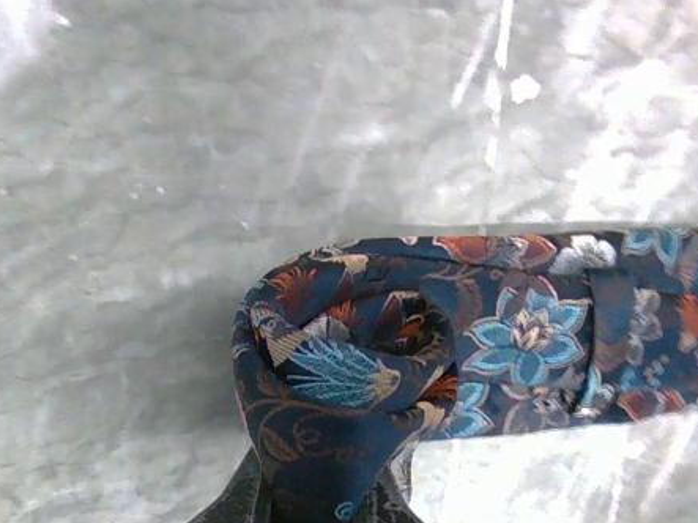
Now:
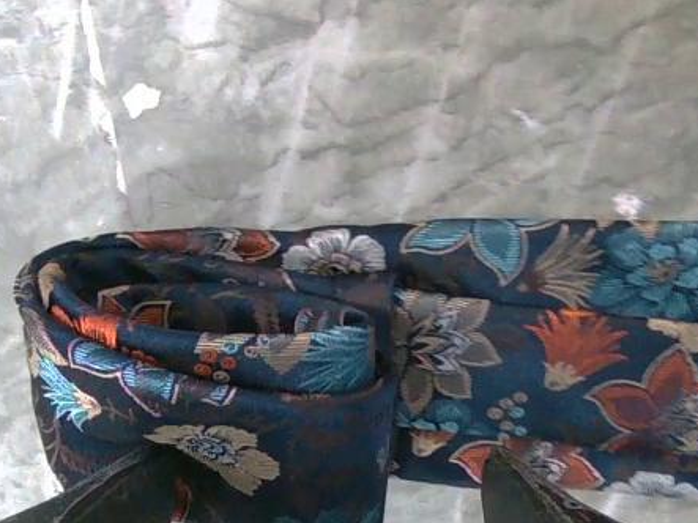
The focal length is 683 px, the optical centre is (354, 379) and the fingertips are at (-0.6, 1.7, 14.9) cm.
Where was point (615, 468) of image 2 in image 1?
[692, 397]
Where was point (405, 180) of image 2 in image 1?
[658, 179]
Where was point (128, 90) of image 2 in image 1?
[516, 78]
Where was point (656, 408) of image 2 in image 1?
out of view
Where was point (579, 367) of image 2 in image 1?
[695, 334]
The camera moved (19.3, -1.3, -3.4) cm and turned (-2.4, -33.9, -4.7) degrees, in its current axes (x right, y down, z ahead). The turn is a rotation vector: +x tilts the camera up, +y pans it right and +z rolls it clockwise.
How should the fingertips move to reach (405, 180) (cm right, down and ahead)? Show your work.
In image 1: (658, 179)
Lens distortion: small
Without the rotation = (658, 179) rotated by (2.4, 33.9, 4.7) degrees = (1500, 55)
Disparity in x = 1500 - 405 = 1095 px
Pixels from centre = 1500 - 354 = 1146 px
Depth = (focal length * move right - pixels from centre * move ahead) / disparity = (683 * 19.3 - 1146 * (-3.4)) / 1095 = (13181.9 - (-3896.4)) / 1095 = 17078.3 / 1095 = 15.6 cm
Right of the camera = (x - centre x) * depth / focal length = (405 - 354) * 15.6 / 683 = 1.2 cm
Down from the camera = (y - centre y) * depth / focal length = (180 - 379) * 15.6 / 683 = -4.5 cm
Offset = (right, down, depth) - fingertips = (1.2, -4.5, 15.6) - (-0.6, 1.7, 14.9) = (1.8, -6.2, 0.7) cm
Is that point where the fingertips would close? no
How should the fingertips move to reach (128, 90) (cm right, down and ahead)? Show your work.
In image 1: (516, 78)
Lens distortion: small
Without the rotation = (516, 78) rotated by (2.4, 33.9, 4.7) degrees = (1153, -63)
Disparity in x = 1153 - 128 = 1025 px
Pixels from centre = 1153 - 354 = 799 px
Depth = (focal length * move right - pixels from centre * move ahead) / disparity = (683 * 19.3 - 799 * (-3.4)) / 1025 = (13181.9 - (-2716.6)) / 1025 = 15898.5 / 1025 = 15.5 cm
Right of the camera = (x - centre x) * depth / focal length = (128 - 354) * 15.5 / 683 = -5.1 cm
Down from the camera = (y - centre y) * depth / focal length = (90 - 379) * 15.5 / 683 = -6.6 cm
Offset = (right, down, depth) - fingertips = (-5.1, -6.6, 15.5) - (-0.6, 1.7, 14.9) = (-4.5, -8.3, 0.6) cm
Is that point where the fingertips would close? no
